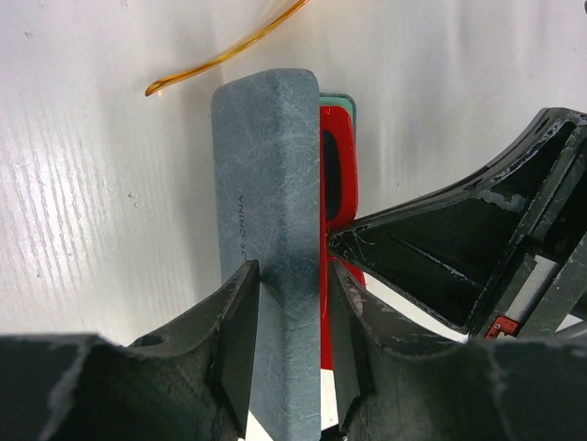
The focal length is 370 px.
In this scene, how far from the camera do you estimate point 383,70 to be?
0.741 ft

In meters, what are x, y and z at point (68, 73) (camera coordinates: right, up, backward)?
(-0.103, 0.067, -0.167)

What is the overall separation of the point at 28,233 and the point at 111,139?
0.059m

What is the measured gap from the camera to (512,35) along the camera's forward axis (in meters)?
0.259

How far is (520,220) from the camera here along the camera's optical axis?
0.461 feet

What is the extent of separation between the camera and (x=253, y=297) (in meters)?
0.121

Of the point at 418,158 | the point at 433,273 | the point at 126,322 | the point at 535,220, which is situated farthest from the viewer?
the point at 418,158

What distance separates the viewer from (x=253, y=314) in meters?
0.122

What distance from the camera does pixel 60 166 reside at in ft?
0.568

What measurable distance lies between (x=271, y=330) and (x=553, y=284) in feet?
0.353

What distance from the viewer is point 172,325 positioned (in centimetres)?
8.5

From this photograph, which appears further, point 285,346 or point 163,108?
point 163,108

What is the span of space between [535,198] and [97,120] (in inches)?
7.62

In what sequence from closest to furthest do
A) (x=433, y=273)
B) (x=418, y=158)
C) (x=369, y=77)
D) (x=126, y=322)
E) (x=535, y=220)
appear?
(x=535, y=220) < (x=433, y=273) < (x=126, y=322) < (x=369, y=77) < (x=418, y=158)

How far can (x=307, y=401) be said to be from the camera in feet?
0.490

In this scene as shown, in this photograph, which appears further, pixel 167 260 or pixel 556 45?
pixel 556 45

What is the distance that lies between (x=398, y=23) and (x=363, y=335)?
21.3cm

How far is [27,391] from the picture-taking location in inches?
1.21

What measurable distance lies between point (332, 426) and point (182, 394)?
258 millimetres

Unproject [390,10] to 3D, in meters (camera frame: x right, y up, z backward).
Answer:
(0.059, 0.127, -0.220)

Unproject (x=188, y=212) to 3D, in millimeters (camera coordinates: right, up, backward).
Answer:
(-57, 4, -199)

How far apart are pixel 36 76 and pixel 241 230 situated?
4.53 inches

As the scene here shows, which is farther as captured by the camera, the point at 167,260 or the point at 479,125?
the point at 479,125
